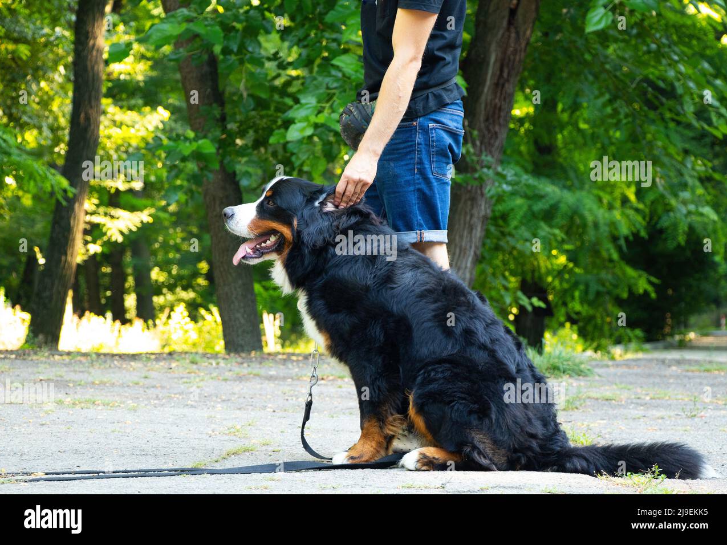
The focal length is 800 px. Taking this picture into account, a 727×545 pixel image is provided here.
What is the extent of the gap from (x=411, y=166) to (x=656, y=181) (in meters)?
7.59

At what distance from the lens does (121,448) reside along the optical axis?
466 centimetres

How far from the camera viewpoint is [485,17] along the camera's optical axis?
31.3 feet

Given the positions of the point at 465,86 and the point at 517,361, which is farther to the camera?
the point at 465,86

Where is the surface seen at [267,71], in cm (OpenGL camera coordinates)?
(-119, 249, -985)

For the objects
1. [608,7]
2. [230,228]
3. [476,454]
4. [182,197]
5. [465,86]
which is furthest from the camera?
[182,197]

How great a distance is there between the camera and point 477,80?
9.56 meters

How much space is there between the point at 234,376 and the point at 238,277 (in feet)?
9.98

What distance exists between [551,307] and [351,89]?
9.74 metres

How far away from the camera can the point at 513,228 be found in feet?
37.7

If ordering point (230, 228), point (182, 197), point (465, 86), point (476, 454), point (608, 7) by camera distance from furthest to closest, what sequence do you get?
point (182, 197) > point (465, 86) > point (608, 7) > point (230, 228) > point (476, 454)

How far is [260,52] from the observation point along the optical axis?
866 cm

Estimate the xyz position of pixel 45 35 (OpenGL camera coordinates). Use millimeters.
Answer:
(-5545, 4146, -13909)

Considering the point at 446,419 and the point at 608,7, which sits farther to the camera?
the point at 608,7

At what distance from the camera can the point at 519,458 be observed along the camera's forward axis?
378 centimetres

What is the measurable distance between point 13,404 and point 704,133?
1715 centimetres

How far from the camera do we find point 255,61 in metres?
8.50

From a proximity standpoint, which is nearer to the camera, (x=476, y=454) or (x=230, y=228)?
(x=476, y=454)

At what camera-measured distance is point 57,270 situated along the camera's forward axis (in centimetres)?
1237

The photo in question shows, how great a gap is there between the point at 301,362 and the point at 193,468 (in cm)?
674

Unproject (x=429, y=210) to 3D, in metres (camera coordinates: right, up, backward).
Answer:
(0.35, 0.33, -4.25)

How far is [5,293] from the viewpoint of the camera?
27.3 metres

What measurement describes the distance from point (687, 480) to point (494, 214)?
8215 millimetres
